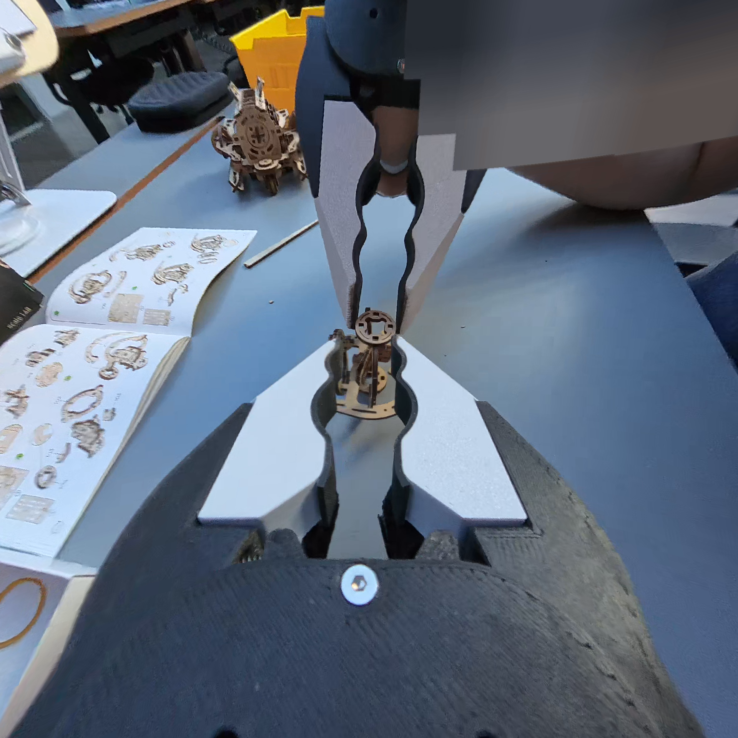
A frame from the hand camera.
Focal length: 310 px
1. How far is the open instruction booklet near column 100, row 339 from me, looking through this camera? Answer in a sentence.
The depth of the open instruction booklet near column 100, row 339 is 24.3 cm.
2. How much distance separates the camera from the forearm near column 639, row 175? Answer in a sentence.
The forearm near column 639, row 175 is at a depth of 26.0 cm.
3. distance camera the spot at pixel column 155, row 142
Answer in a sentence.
Measured from the camera, the spot at pixel column 155, row 142 is 50.6 cm away.
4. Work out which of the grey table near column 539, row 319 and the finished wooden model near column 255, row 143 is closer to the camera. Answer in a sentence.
Looking at the grey table near column 539, row 319 and the finished wooden model near column 255, row 143, the camera sits closer to the grey table.
